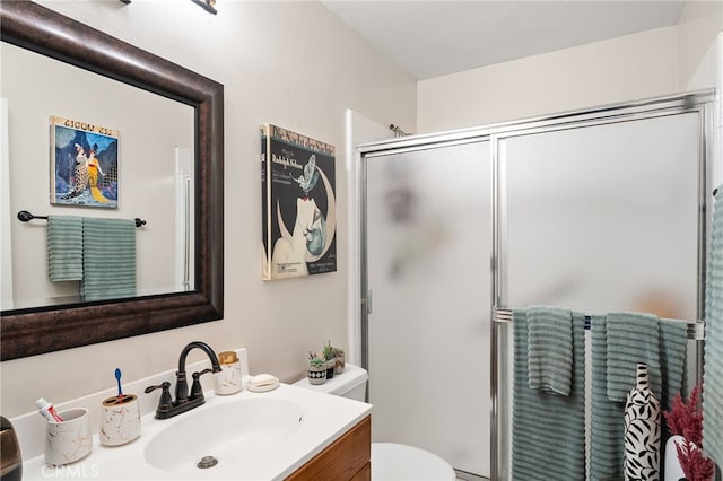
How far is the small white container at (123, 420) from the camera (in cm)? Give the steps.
Edges: (120, 394), (120, 446)
Physical size ≈ 12.6 cm
Size in pixels = 446 - 394 = 52 px
Focal length ≈ 410 px
Depth = focal length * physical size / size in pixels = 410 * 12.6 / 52 = 99.3 cm
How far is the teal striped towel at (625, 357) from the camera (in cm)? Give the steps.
Edges: (623, 312), (624, 402)
Physical size ≈ 32.8 cm
Size in pixels = sqrt((624 - 623)^2 + (402 - 312)^2) = 90 px
Depth = focal length * physical size / size in pixels = 410 * 32.8 / 90 = 149.4 cm
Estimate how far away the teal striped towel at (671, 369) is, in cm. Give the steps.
Edges: (668, 319), (668, 409)
Physical size ≈ 32.1 cm
Size in pixels = 409 - 319 = 90 px
Depth = focal length * physical size / size in pixels = 410 * 32.1 / 90 = 146.2 cm
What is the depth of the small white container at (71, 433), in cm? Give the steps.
Edges: (67, 409), (67, 465)
Physical size ≈ 12.6 cm
Size in pixels = 465 - 409 = 56 px
Depth = focal length * physical size / size in pixels = 410 * 12.6 / 56 = 92.2 cm
